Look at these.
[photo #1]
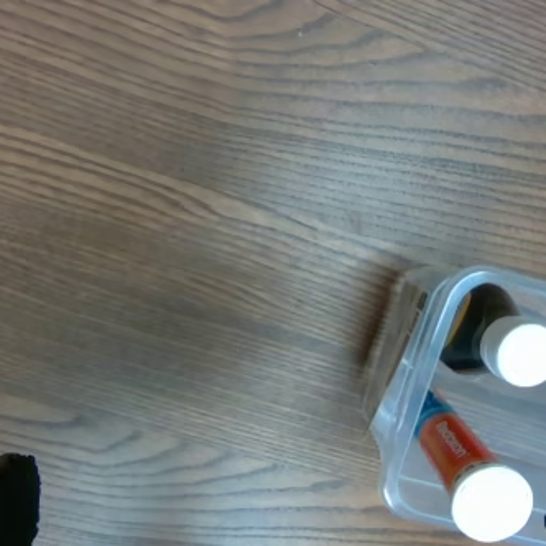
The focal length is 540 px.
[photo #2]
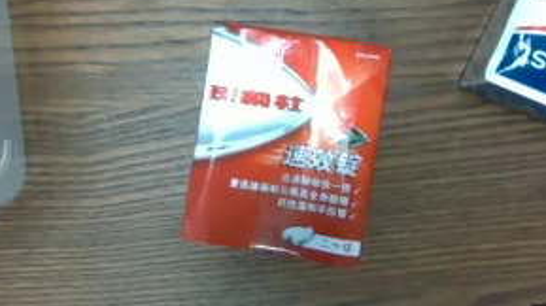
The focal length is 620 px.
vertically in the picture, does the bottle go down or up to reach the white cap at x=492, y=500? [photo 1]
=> down
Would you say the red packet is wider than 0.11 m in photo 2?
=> no
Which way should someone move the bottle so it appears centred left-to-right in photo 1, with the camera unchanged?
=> left
